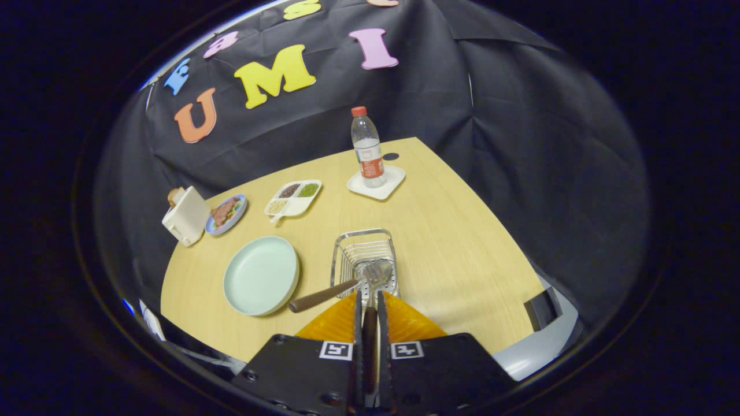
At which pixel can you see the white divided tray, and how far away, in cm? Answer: x=293, y=198, 48.9 cm
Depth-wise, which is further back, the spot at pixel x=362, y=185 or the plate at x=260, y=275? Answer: spot at pixel x=362, y=185
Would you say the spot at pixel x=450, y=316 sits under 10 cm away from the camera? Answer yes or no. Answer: No
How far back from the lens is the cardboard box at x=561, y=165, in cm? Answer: Not in frame
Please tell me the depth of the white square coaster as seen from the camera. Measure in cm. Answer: 45.9
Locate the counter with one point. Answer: x=462, y=260
